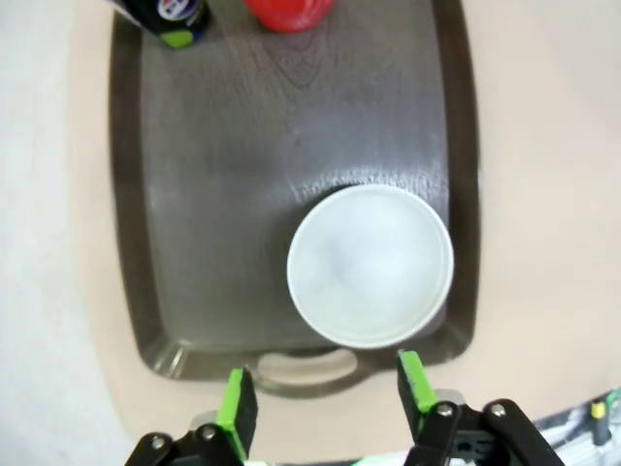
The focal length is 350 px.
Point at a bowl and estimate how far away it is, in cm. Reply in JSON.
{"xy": [370, 264], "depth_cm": 27.8}
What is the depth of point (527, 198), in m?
0.278
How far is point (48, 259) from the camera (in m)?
0.280
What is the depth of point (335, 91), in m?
0.257
